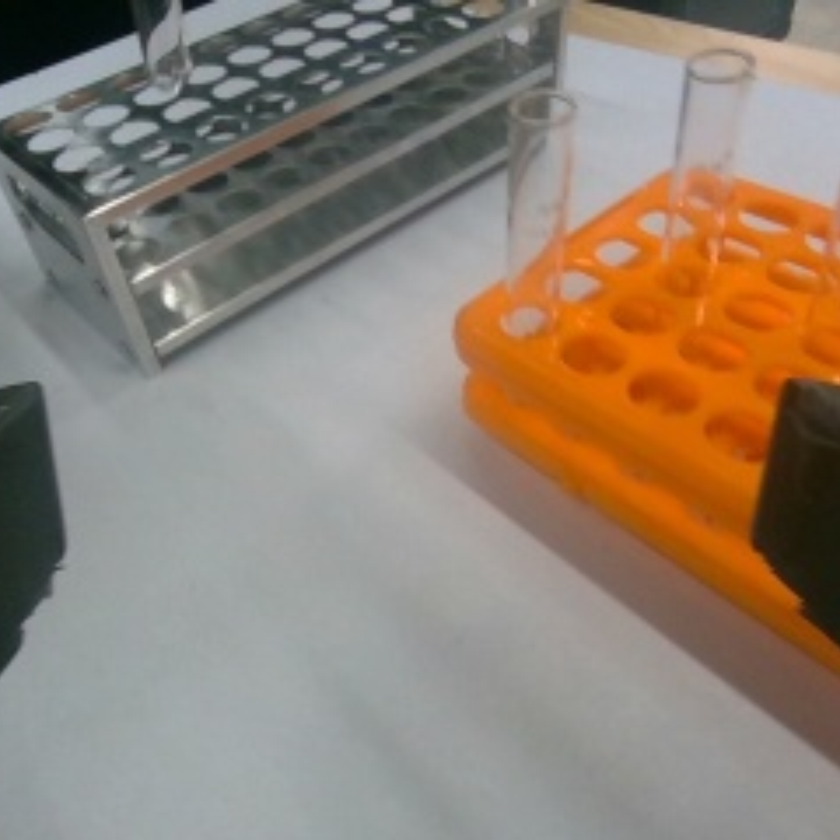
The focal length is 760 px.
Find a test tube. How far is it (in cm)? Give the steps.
Location: (540, 236)
Edges: (510, 213), (566, 214)
Apparent size = √((566 - 510)² + (214 - 213)²) = 56 px
Real size ≈ 1.4 cm
Depth = focal length × real size / apparent size = 760 × 1.4 / 56 = 19.0 cm
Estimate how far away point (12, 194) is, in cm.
31.2
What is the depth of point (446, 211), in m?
0.355
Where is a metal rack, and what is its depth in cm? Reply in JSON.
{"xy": [197, 194], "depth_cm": 28.6}
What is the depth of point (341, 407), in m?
0.276
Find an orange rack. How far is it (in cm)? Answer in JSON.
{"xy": [628, 397], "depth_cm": 19.7}
